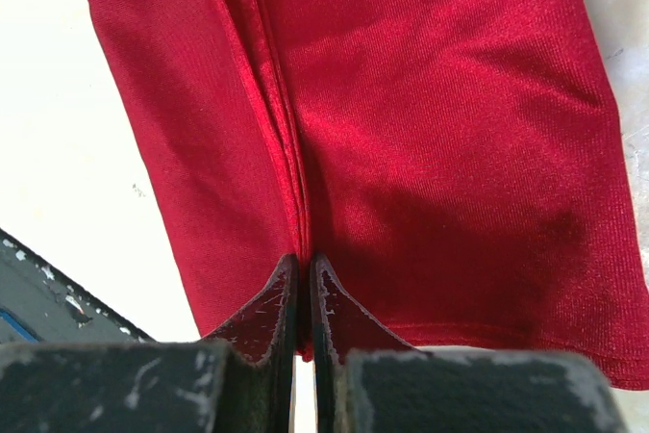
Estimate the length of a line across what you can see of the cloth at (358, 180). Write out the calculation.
Actual size: about 15.7 cm
Endpoints: (152, 180), (626, 180)
Size in the image = 626 - 152 = 474 px
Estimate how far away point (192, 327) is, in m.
0.20
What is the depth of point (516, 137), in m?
0.11
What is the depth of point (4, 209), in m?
0.28
